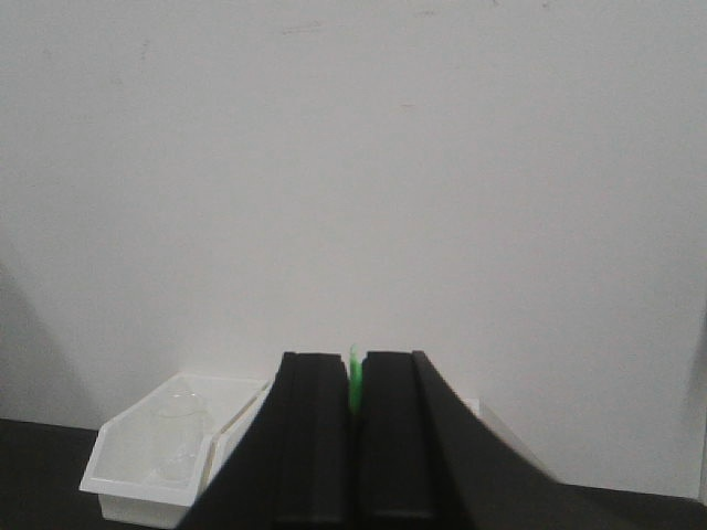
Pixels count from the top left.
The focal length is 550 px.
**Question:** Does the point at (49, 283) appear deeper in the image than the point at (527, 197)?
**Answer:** yes

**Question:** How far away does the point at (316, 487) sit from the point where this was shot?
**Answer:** The camera is 7.6 centimetres from the point at (316, 487).

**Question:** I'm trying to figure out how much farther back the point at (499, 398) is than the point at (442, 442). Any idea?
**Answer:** Approximately 69.2 centimetres.

